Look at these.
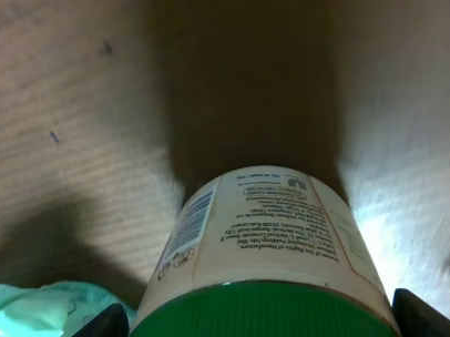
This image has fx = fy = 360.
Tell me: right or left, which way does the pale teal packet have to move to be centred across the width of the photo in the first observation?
Right
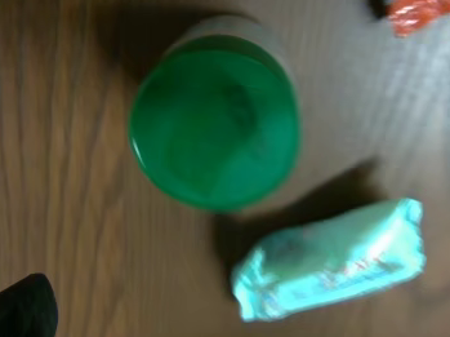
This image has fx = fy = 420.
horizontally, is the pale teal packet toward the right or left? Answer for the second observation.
Right
